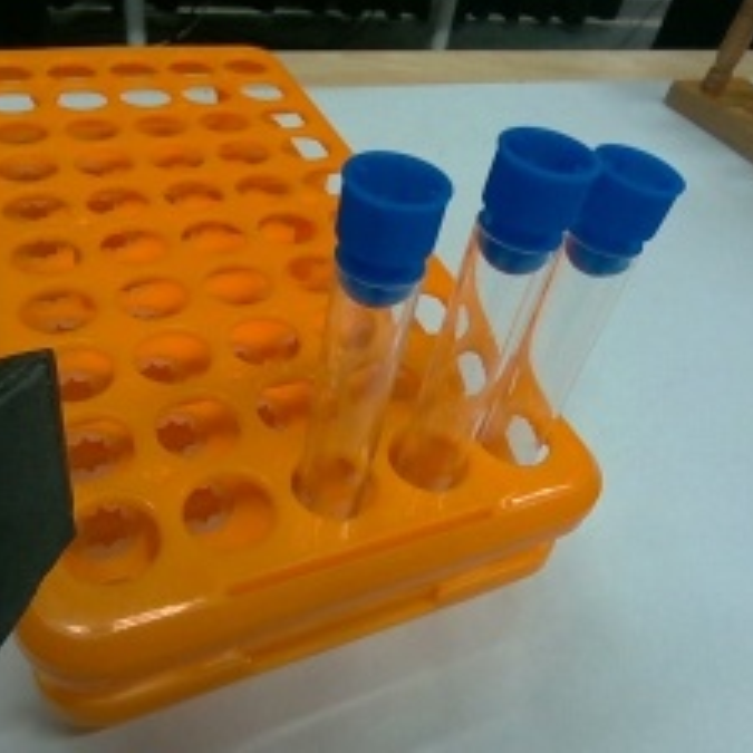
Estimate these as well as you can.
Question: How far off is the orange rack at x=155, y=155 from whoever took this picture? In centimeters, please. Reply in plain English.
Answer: The orange rack at x=155, y=155 appears at a camera distance of 23.8 centimetres.

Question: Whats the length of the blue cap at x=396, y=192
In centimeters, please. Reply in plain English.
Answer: The true length of the blue cap at x=396, y=192, not its pixel size, is 2.3 centimetres.

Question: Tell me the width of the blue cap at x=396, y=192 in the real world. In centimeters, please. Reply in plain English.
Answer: The true width of the blue cap at x=396, y=192 is 1.5 centimetres.

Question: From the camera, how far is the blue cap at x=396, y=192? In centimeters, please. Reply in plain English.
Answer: The camera depth at the blue cap at x=396, y=192 is 10.6 centimetres.

